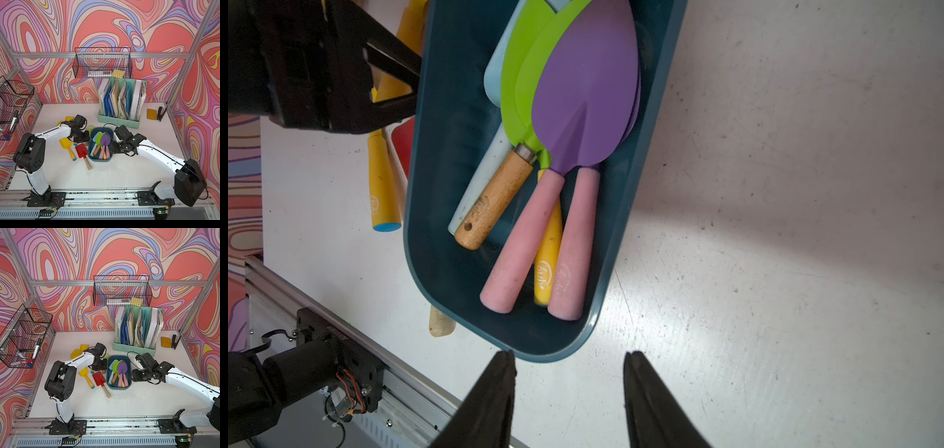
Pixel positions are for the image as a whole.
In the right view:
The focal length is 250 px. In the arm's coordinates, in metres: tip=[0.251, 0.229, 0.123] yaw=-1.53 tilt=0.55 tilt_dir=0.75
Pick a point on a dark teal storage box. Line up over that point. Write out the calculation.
Dark teal storage box: at (445, 155)
Spot straight below the gripper: (628, 283)
Error right in the image ≈ -0.145 m
Error up in the image ≈ 0.095 m
Image right, in the arm's axes = (cos(yaw), sin(yaw)) = (cos(-1.53), sin(-1.53)) = (0.041, -0.999)
Image up, in the arm's axes = (-sin(yaw), cos(yaw)) = (0.999, 0.041)
Move = error right * image right + error up * image up = -0.145 * (0.041, -0.999) + 0.095 * (0.999, 0.041) = (0.089, 0.149) m
Goal = tip + move = (0.251, 0.229) + (0.089, 0.149) = (0.340, 0.378) m
Distance to move = sqrt(0.089^2 + 0.149^2) = 0.174 m
Lined up already (within 0.02 m)? 0.174 >= 0.02, so no
